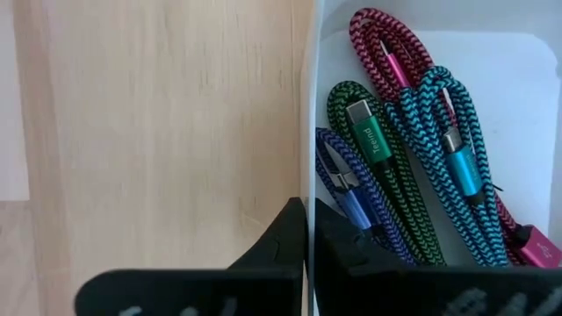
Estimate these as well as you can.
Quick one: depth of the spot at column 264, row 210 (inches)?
Roughly 5.3 in.
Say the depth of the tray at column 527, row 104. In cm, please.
Roughly 13.3 cm.
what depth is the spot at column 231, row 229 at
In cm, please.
Roughly 13.4 cm.
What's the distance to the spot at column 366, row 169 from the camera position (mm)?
Roughly 124 mm.
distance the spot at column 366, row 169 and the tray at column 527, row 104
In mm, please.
Roughly 85 mm.
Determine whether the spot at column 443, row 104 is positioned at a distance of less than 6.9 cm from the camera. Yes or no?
No.
